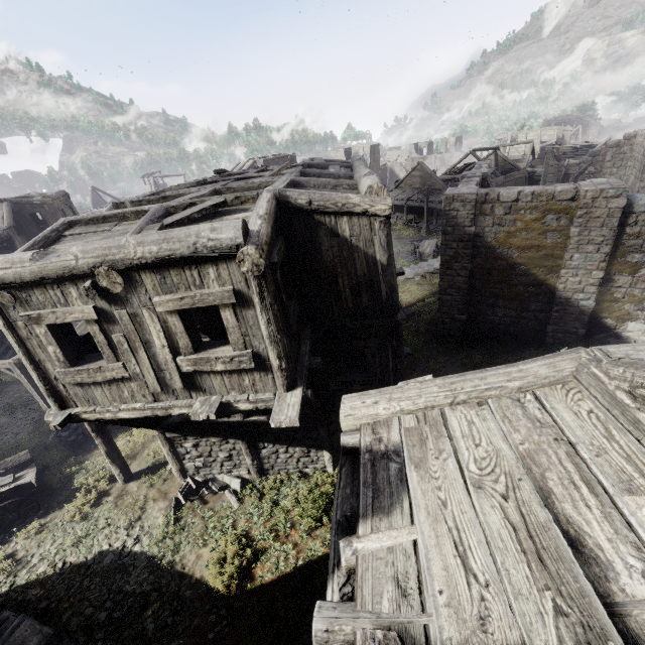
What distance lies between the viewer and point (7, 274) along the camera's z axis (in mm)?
5008

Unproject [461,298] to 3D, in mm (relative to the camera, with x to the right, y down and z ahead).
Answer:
(6670, -1140, 15523)

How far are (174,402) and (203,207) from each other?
3719mm

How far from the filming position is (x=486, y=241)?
14008 mm

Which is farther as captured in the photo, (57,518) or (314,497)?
(57,518)

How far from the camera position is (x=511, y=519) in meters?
2.07

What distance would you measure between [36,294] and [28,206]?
24.6 m

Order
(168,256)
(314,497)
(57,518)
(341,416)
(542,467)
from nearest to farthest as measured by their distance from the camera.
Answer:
(542,467)
(341,416)
(168,256)
(314,497)
(57,518)

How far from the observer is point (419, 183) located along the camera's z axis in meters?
38.5

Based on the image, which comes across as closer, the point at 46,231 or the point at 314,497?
the point at 46,231

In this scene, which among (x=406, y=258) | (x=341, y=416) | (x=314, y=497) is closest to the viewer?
(x=341, y=416)

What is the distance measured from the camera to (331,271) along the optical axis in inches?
285

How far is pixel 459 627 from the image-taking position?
171 centimetres

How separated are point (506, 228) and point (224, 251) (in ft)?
42.2

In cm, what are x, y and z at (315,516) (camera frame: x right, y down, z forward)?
(-18, 526, 874)

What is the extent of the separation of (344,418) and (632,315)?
1551 centimetres

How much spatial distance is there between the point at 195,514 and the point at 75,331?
6.35 m

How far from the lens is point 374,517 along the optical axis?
2455 millimetres

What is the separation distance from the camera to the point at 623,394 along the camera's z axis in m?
2.47

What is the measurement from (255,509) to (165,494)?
333 cm

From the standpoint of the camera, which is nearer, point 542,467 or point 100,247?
point 542,467

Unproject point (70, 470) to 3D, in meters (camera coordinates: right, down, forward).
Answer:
(-9.48, 5.54, 12.11)

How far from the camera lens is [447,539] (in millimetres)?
2105
